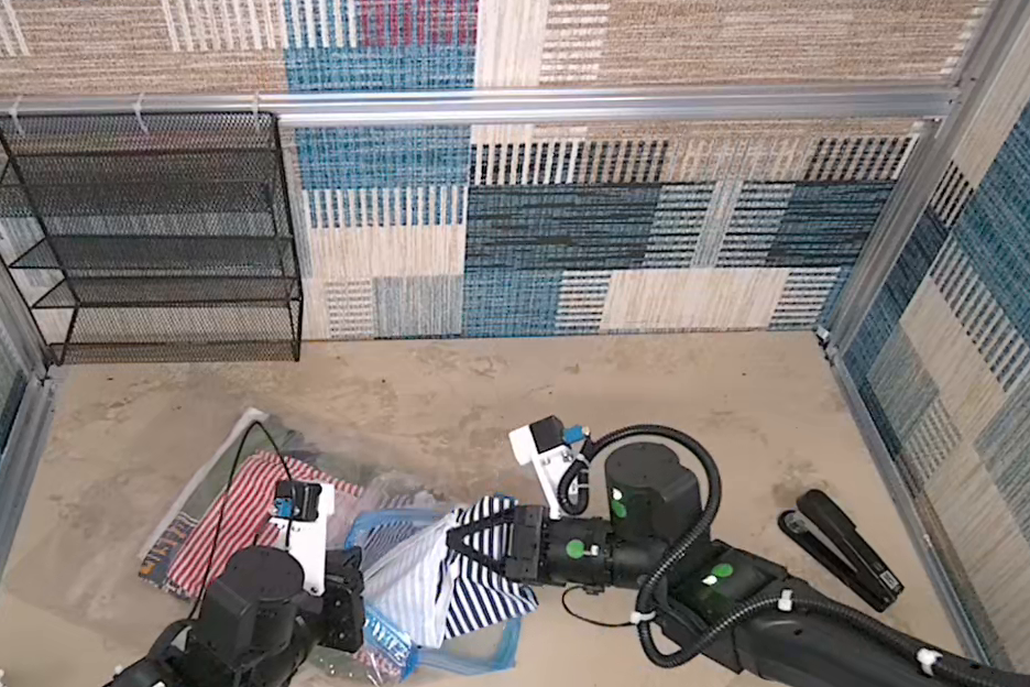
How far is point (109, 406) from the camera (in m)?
1.169
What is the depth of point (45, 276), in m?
1.161
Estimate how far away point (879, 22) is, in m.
0.909
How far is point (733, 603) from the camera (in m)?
0.598
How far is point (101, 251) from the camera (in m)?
1.122
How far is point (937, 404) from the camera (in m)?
1.051
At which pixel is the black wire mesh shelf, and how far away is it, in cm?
(113, 227), 110.2 cm
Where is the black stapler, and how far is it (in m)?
(814, 523), 0.989 m
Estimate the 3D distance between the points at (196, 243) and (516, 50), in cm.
48.2
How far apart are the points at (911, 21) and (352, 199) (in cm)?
66.1
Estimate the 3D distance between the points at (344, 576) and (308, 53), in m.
0.588
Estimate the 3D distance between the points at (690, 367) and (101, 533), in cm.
83.7
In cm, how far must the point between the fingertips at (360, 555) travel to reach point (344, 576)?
9.9
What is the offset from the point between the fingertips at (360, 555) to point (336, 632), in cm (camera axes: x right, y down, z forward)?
-1.5, 5.1, -8.9
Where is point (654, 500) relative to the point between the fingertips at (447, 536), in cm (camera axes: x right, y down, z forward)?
14.7, -4.7, -15.0
